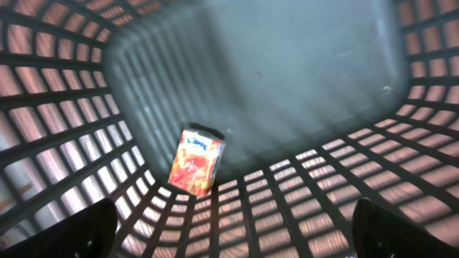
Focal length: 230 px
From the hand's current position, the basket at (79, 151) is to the left.
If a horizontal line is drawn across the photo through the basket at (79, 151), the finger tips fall below it.
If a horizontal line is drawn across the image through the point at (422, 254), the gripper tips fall above it.
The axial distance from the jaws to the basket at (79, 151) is 4 inches.
